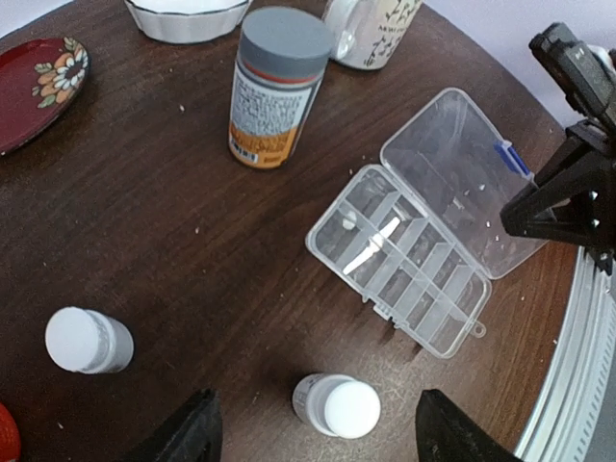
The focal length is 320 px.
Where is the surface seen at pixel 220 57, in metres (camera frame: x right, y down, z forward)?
(-0.094, -0.179, 0.273)

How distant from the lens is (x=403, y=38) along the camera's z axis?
38.3cm

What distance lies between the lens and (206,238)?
0.678ft

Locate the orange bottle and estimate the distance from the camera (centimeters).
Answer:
(280, 87), 16.0 centimeters

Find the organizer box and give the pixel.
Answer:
(322, 245)

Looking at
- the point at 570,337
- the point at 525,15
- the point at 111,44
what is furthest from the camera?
the point at 525,15

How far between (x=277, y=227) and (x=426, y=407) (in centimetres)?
16.2

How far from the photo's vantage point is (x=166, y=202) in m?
0.207

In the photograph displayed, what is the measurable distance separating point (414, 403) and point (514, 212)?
148 mm

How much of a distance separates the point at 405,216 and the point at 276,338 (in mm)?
110

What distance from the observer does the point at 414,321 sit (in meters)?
0.202

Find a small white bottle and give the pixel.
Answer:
[337,407]

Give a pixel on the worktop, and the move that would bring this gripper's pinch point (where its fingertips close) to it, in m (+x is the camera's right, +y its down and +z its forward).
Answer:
(174, 242), offset (-0.095, -0.052, 0.107)

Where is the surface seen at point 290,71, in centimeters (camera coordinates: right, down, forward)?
(-1.4, -8.6, 15.0)

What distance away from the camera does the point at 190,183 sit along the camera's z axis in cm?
21.7

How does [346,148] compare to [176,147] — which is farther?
[346,148]

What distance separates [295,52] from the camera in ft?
0.470

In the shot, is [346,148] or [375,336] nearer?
[375,336]

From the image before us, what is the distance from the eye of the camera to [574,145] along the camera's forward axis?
0.165 metres

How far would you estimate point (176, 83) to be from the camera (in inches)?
9.75

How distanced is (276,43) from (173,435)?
0.167 metres
